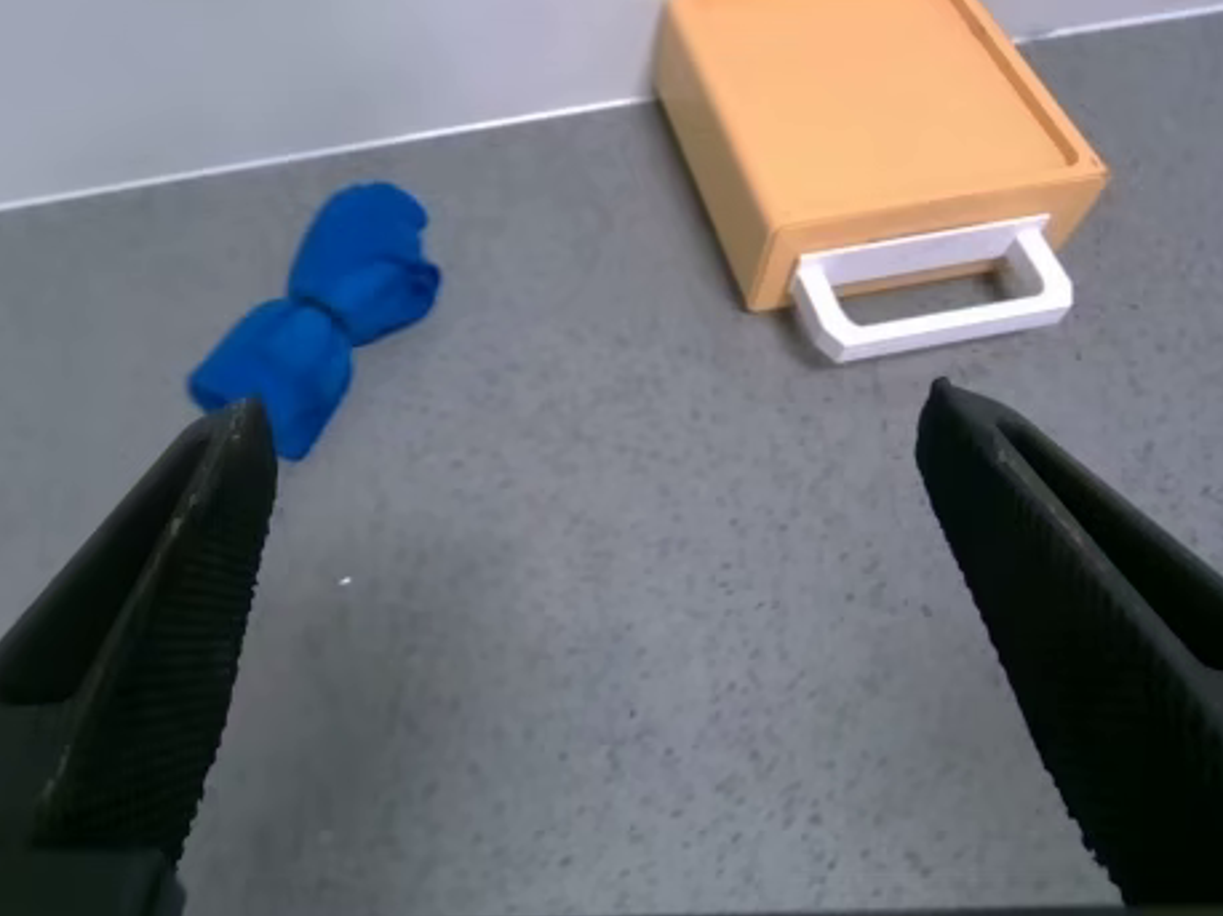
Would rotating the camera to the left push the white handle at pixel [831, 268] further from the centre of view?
Yes
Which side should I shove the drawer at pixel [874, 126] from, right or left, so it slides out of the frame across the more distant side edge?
Right
